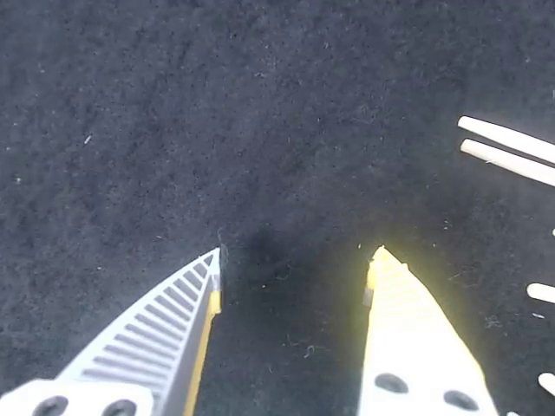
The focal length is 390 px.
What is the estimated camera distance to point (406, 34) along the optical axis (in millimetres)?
133

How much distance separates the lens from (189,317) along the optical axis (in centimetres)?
9.6

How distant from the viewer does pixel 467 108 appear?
0.136 metres

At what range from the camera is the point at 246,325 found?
13.7 centimetres

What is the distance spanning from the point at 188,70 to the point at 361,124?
0.197 ft

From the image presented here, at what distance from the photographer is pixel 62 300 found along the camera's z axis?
5.23 inches

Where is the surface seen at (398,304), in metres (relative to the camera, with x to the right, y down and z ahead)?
(0.033, 0.026, 0.101)

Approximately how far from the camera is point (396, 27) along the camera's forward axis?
0.435ft

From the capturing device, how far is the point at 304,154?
0.134 m

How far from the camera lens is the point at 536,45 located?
136mm

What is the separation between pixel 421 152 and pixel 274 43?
6.2cm

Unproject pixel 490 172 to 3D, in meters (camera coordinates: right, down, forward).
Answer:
(0.077, -0.011, 0.138)

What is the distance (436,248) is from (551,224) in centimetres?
4.2

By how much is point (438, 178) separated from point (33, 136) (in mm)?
136

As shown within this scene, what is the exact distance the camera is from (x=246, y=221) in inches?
5.28

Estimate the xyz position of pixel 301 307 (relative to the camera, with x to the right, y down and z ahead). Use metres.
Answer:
(0.012, 0.036, 0.137)

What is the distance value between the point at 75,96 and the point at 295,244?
0.286 feet

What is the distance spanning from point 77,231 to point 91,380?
6.7 cm
